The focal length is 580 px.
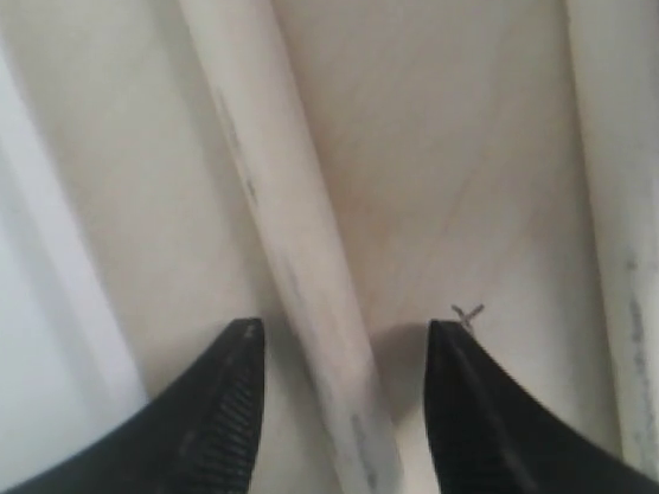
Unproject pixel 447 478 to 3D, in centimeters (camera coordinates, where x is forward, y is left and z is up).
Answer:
(10.4, -2.0, -4.0)

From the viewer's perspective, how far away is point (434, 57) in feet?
0.341

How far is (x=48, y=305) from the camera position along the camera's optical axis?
0.124 meters

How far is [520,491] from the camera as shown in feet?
0.217

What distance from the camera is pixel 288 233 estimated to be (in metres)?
0.115

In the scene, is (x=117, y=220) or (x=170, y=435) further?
(x=117, y=220)

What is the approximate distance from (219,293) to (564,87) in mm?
79

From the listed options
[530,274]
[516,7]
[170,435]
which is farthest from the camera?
[530,274]

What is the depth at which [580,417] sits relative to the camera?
0.136 meters

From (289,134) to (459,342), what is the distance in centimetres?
4.9

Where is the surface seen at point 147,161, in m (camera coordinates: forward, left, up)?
(0.112, 0.035, 0.016)

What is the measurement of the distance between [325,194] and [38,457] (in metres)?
0.092

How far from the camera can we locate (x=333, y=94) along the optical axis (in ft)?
0.351

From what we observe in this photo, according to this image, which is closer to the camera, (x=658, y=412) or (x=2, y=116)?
(x=2, y=116)

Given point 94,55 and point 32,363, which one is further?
point 32,363

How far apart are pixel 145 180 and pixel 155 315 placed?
0.097ft

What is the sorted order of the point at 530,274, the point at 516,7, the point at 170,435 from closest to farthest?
the point at 170,435 → the point at 516,7 → the point at 530,274

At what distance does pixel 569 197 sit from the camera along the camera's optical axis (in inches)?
4.51

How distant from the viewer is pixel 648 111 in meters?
0.106

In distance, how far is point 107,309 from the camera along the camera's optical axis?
0.120 metres

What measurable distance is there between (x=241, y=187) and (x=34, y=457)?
0.082 meters

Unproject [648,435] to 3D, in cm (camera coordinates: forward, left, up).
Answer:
(13.8, -7.4, -4.3)
